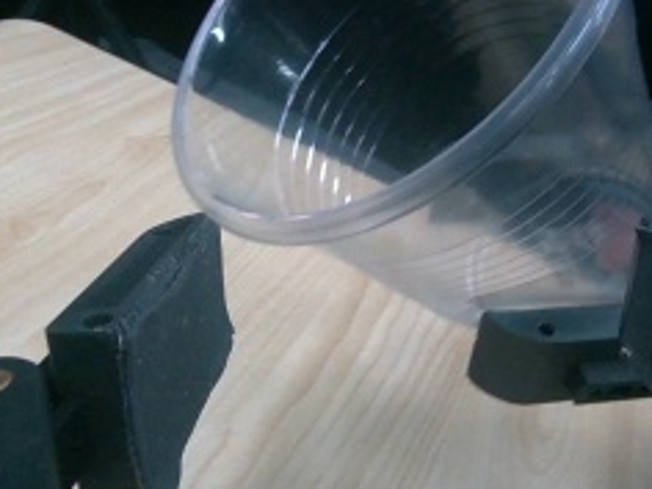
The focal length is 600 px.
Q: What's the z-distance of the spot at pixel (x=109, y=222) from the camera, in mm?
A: 340 mm.
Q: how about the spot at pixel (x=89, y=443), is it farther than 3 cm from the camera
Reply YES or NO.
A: YES.
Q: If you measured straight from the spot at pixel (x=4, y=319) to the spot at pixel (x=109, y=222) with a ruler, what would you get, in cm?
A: 8.0 cm.
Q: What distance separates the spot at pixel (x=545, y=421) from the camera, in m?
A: 0.298 m.
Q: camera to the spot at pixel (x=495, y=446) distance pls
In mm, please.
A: 280 mm.
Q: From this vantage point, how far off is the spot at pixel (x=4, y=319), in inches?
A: 11.0 in.
